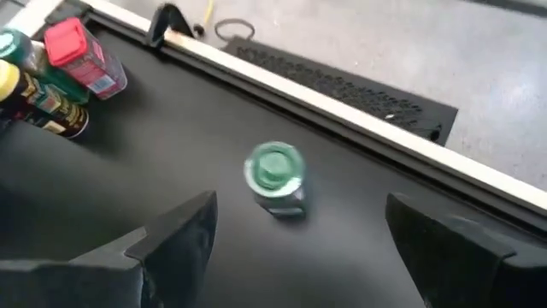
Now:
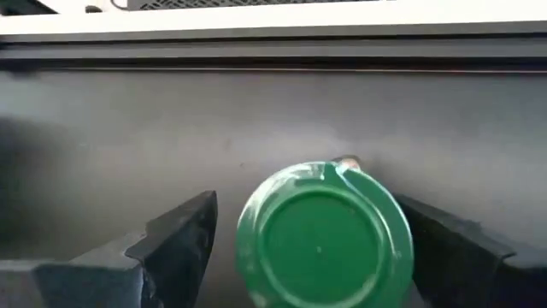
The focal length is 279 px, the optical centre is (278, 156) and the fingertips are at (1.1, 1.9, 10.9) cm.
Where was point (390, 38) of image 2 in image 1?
[353, 131]
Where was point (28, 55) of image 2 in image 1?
[175, 55]
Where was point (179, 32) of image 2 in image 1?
[257, 81]
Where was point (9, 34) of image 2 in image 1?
[171, 42]
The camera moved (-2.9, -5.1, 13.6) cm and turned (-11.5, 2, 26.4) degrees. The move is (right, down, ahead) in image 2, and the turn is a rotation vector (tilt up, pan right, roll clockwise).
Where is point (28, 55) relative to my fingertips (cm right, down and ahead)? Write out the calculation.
In image 1: (175, 55)
Lens distortion: small
Without the rotation = (175, 55) rotated by (11.5, -2, -26.4) degrees = (104, 53)
Disparity in x = 104 - 28 = 76 px
Pixels from centre = 104 - 278 = -174 px
Depth = (focal length · move right - pixels from centre · move ahead) / disparity = (279 · (-2.9) - (-174) · 13.6) / 76 = (-809.1 - (-2366.4)) / 76 = 1557.3 / 76 = 20.5 cm
Right of the camera ≈ -18.6 cm
Down from the camera ≈ -7.5 cm
Offset = (right, down, depth) - fingertips = (-18.6, -7.5, 20.5) - (1.1, 1.9, 10.9) = (-19.7, -9.4, 9.6) cm
Between the fingers? no
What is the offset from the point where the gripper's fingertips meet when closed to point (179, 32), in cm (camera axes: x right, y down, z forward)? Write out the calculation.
In image 1: (257, 81)
Lens distortion: small, but there's too little parallax to triangulate reliably
Estimated depth ≈ 18.0 cm
Right of the camera = (x - centre x) · depth / focal length = (179 - 278) · 18.0 / 279 = -6.4 cm
Down from the camera = (y - centre y) · depth / focal length = (32 - 156) · 18.0 / 279 = -8.0 cm
Offset = (right, down, depth) - fingertips = (-6.4, -8.0, 18.0) - (1.1, 1.9, 10.9) = (-7.5, -9.9, 7.1) cm
Between the fingers? no
